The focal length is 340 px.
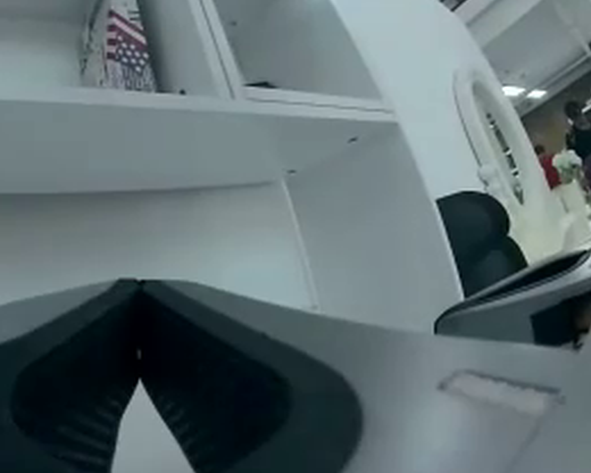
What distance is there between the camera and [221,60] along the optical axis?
0.961ft

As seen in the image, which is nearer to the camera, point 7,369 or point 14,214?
point 7,369

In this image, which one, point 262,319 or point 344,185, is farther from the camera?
point 344,185

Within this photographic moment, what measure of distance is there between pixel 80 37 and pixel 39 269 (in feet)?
1.204

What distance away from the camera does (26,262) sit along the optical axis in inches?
13.95

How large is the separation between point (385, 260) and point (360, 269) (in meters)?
0.046

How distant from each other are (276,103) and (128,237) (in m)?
0.285

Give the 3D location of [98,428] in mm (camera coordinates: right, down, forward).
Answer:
(-45, 55, 83)

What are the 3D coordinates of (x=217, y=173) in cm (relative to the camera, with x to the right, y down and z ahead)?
(-10.6, -8.5, 48.0)

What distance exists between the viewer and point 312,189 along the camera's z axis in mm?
615

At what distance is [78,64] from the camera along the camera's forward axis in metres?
0.407

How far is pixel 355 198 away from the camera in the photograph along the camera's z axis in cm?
56.4

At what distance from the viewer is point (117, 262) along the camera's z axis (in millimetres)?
439

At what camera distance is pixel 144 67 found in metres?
0.302

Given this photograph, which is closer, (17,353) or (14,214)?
(17,353)

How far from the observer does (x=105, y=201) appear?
434mm

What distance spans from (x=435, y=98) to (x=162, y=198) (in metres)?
1.073

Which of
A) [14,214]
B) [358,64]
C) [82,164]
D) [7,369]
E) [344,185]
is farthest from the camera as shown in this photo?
[344,185]

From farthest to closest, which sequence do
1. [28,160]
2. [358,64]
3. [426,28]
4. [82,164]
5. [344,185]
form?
[426,28] → [344,185] → [358,64] → [82,164] → [28,160]

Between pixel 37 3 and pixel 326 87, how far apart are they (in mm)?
493

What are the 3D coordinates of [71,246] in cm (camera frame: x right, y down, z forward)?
(-28.3, 3.1, 39.7)

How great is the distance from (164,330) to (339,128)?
0.386 meters

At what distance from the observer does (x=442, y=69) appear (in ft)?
4.520
